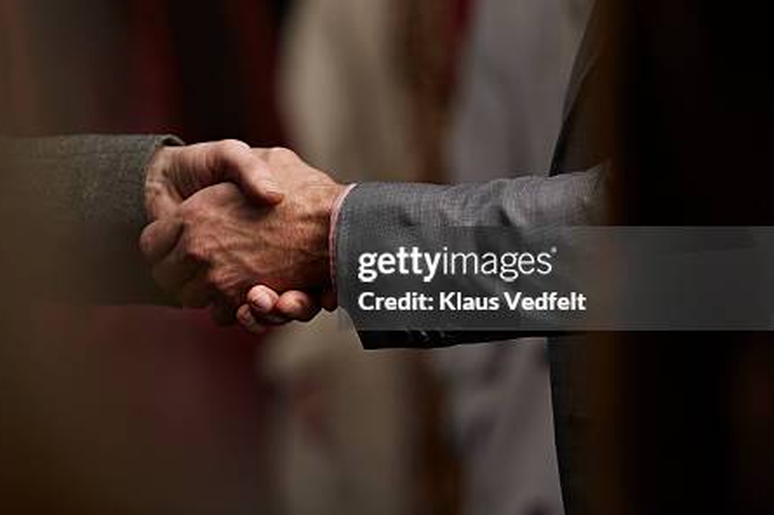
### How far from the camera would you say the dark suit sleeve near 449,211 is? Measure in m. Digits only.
2.38

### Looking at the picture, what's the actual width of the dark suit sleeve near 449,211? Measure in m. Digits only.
0.12

